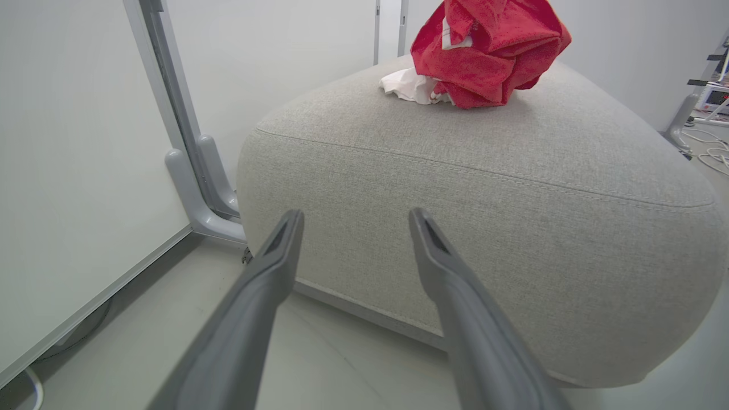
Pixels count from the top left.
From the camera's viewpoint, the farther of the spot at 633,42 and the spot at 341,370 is the spot at 633,42.
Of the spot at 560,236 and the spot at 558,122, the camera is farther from the spot at 558,122.
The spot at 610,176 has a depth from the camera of 0.236 metres.
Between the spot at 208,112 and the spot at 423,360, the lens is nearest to the spot at 423,360.
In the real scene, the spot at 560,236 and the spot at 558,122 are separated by 0.134 metres, point to point.
